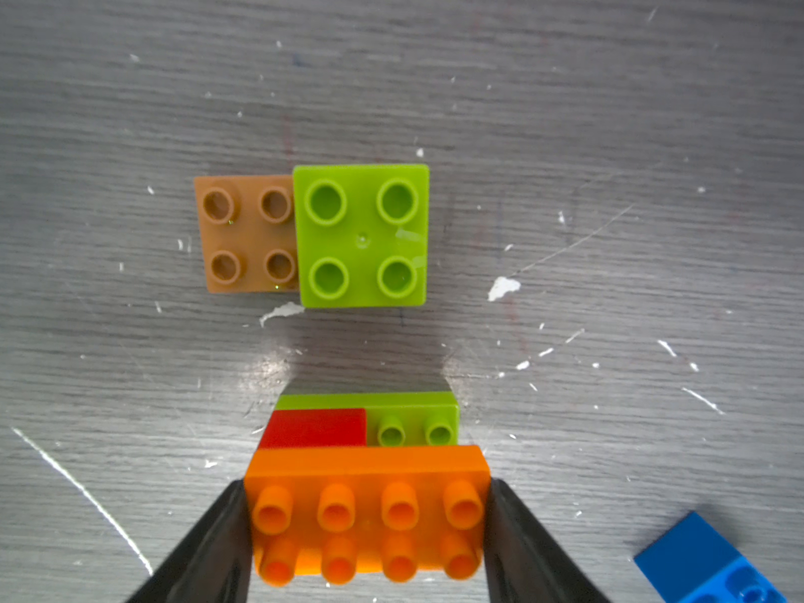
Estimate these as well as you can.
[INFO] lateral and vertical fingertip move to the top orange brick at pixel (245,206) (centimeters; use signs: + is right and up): [-3.8, +6.8]
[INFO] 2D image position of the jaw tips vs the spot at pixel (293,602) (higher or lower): higher
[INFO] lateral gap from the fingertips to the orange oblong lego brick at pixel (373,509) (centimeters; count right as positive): -0.2
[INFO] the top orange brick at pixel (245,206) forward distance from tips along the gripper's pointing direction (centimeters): 3.2
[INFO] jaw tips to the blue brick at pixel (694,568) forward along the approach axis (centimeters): 0.9
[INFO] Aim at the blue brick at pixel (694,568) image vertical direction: down
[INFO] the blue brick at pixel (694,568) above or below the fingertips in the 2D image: below
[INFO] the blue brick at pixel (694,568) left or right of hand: right
